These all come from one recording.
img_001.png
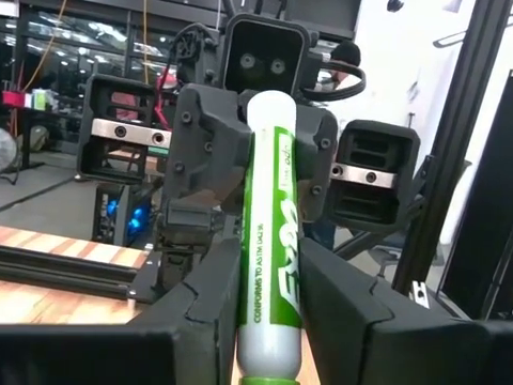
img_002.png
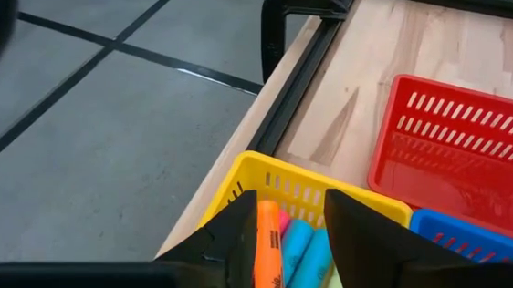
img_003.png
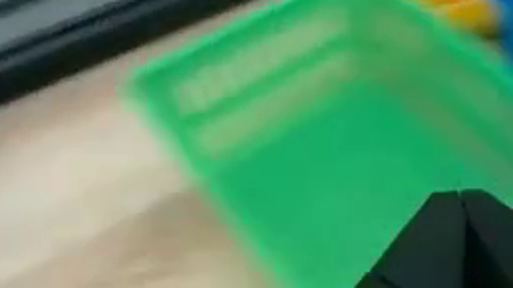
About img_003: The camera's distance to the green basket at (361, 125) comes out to 0.28 m.
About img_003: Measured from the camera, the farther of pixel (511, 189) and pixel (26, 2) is pixel (26, 2).
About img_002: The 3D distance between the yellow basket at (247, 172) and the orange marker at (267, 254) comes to 0.06 m.
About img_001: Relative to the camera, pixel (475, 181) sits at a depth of 2.60 m.
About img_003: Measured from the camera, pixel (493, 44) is 0.29 m away.
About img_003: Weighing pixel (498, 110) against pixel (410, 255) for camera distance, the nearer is pixel (410, 255).
